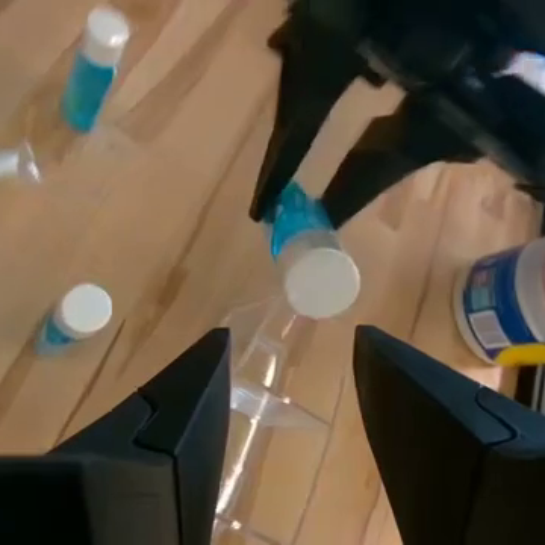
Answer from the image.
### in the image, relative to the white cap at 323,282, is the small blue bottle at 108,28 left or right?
left

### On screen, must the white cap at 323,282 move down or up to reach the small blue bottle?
up

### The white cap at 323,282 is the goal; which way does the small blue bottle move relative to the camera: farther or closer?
closer

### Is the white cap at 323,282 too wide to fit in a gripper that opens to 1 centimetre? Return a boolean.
true

